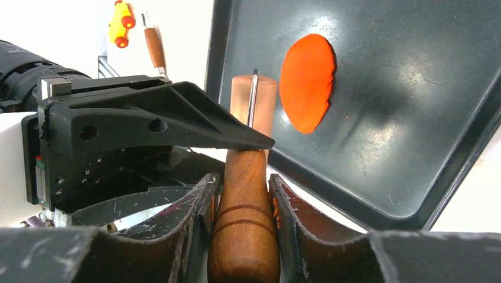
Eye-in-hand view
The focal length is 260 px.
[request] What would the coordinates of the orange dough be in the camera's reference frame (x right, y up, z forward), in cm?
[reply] (6.7, 8.0, 30.4)
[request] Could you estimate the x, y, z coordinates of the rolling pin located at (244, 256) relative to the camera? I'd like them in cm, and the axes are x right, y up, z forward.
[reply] (-0.2, -4.0, 8.9)
